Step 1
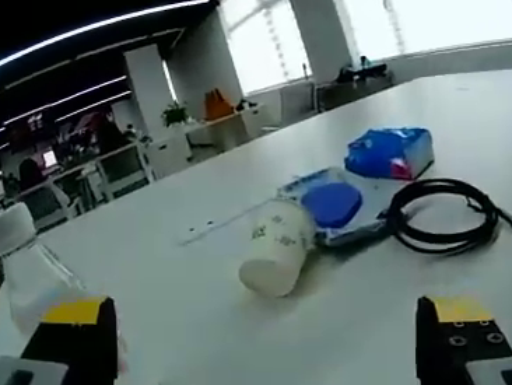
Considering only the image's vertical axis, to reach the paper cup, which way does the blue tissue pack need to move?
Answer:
Down
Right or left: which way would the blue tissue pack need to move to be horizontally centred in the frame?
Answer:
Left
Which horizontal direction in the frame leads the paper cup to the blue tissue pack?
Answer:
Right
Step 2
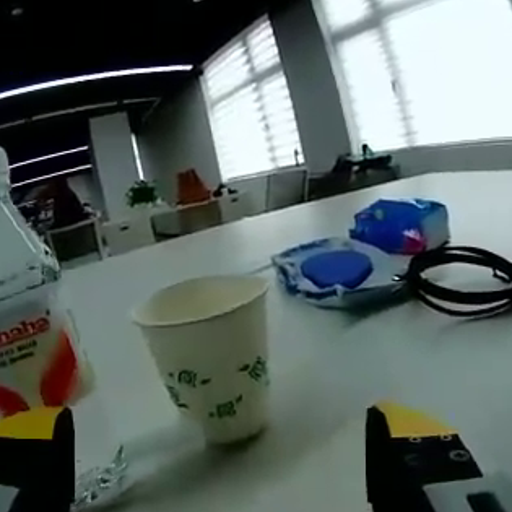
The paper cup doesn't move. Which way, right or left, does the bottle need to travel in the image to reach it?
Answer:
Right
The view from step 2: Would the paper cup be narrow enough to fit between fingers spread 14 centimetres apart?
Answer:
Yes
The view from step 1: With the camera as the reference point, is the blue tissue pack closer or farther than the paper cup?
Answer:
Farther
